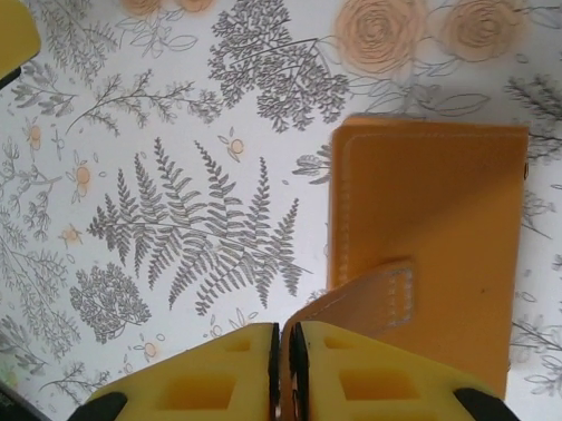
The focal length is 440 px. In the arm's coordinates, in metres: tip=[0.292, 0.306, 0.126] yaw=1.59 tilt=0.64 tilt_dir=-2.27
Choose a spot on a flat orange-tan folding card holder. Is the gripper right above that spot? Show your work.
Flat orange-tan folding card holder: pixel (435, 232)
Going straight down, the gripper lands at: (320, 316)
Offset right in the picture ≈ 0.018 m
Offset up in the picture ≈ 0.014 m
Picture right, in the arm's axes = (cos(yaw), sin(yaw)) = (cos(1.59), sin(1.59)) = (-0.019, 1.000)
Picture up, in the arm's axes = (-sin(yaw), cos(yaw)) = (-1.000, -0.019)
Move = offset right × picture right + offset up × picture up = 0.018 × (-0.019, 1.000) + 0.014 × (-1.000, -0.019) = (-0.014, 0.018) m
Goal = tip + move = (0.292, 0.306) + (-0.014, 0.018) = (0.278, 0.324) m
Length of the move = √((-0.014)² + 0.018²) = 0.023 m
Lined up (within 0.02 m)? 0.023 ≥ 0.02, so no
